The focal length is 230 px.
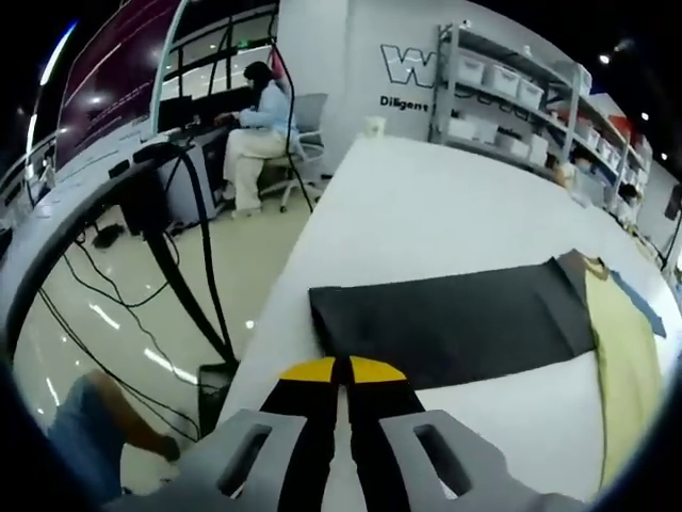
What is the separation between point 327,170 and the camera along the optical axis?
2.359 m

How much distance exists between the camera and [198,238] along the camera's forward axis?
1.547 m

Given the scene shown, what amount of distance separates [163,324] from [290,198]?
154.0cm

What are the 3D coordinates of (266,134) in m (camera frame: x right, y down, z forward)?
(-0.558, -0.858, 1.385)

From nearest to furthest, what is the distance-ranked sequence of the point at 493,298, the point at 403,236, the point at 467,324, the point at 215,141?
the point at 467,324
the point at 493,298
the point at 403,236
the point at 215,141

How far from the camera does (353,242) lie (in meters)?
0.253

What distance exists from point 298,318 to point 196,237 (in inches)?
72.17

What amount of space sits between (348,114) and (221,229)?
175.4 cm

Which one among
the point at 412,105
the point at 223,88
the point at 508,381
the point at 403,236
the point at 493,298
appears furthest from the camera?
the point at 223,88

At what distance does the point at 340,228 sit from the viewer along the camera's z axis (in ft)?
0.895

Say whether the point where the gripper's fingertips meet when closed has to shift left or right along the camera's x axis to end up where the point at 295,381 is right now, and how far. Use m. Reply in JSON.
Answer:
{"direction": "left", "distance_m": 0.018}

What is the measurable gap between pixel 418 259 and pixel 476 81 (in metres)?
2.149

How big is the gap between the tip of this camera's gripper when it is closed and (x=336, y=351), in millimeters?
30

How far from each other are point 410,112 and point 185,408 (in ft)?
9.779

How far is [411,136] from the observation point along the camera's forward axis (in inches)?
86.43

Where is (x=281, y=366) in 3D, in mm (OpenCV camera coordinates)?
(-44, 77, 139)

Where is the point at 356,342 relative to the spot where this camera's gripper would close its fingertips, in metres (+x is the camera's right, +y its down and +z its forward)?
(0.011, 0.013, 0.031)

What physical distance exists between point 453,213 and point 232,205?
2.088 m

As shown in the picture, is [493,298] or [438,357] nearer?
[438,357]

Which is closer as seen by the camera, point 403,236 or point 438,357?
point 438,357

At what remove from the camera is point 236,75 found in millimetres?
2170

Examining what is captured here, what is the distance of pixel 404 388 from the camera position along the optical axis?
0.247 feet

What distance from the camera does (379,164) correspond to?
0.495m

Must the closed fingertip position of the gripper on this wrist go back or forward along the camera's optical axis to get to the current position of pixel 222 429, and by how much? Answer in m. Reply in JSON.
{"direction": "back", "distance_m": 0.079}

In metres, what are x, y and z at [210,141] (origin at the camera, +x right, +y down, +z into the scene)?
(-1.018, -0.860, 1.331)

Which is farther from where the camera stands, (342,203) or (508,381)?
(342,203)

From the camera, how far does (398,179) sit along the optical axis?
1.381 feet
